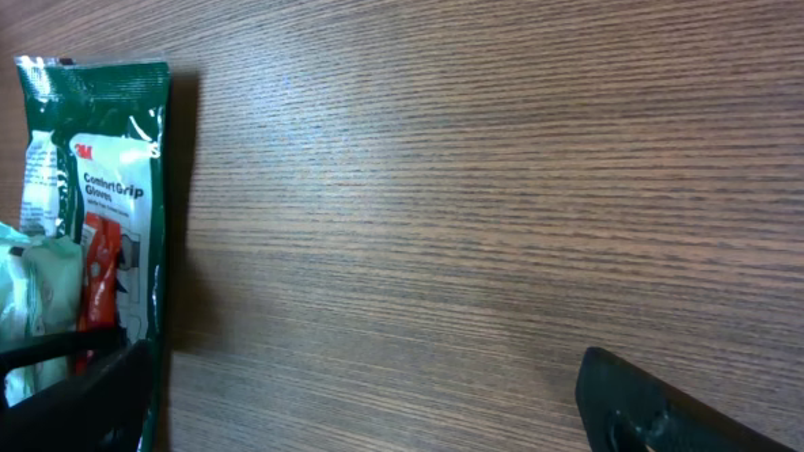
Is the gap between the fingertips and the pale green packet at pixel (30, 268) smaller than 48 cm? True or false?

true

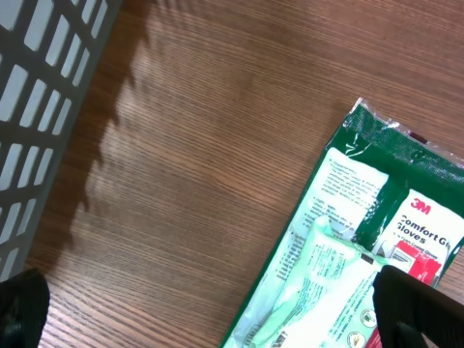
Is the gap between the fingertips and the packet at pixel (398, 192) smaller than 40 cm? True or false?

true

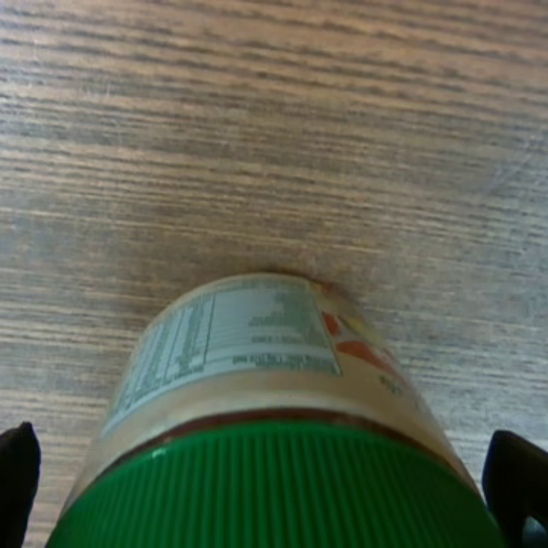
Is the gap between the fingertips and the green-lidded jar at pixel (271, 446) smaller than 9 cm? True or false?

true

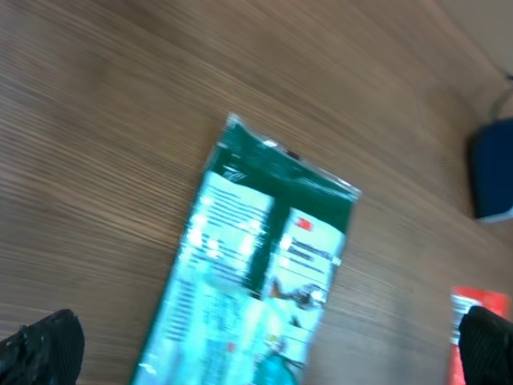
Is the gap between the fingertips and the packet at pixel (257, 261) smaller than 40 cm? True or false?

true

